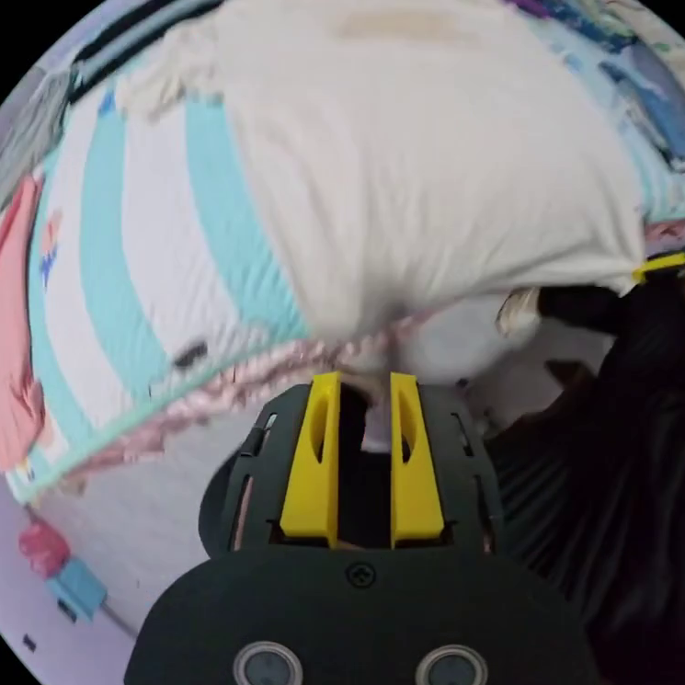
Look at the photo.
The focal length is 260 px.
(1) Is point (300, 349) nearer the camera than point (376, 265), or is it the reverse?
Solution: Point (376, 265)
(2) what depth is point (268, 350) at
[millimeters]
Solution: Around 253 millimeters
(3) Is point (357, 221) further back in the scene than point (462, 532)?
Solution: Yes
